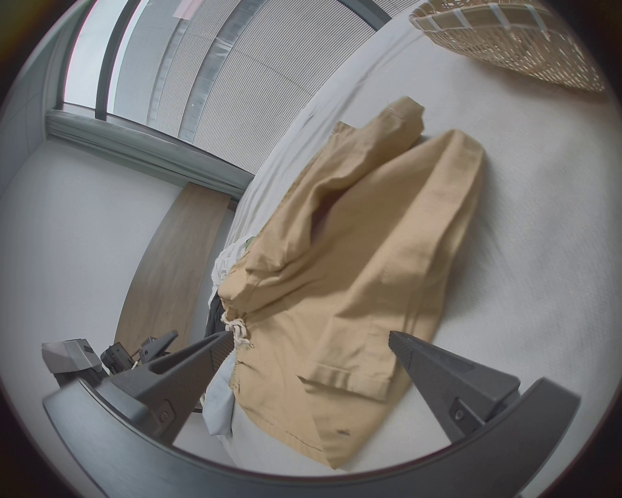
How far away does the surface at (314, 115) sit from the point where this was shot (centimetres)? Number only. 45.6
How far away does the surface at (347, 274) sit from the point where this was shot (centimetres)? Number only. 14.5
How far away does the surface at (192, 199) sit from the point where this was shot (centimetres)? Number only. 108.2
How far away does the surface at (318, 140) sit from the point where this was shot (centimetres)? Number only. 32.2
How far away does the surface at (316, 330) sit from the point where this was shot (centimetres)? Number only. 15.4
How far away does the surface at (281, 359) sit from the point where this was shot (centimetres)? Number only. 19.6
From this vantage point, how far off is the surface at (322, 293) (centimetres)? Number only. 16.3
Taking depth into account, what's the distance between the surface at (314, 115) and the surface at (318, 140) (centimetres)? Number only. 24.2
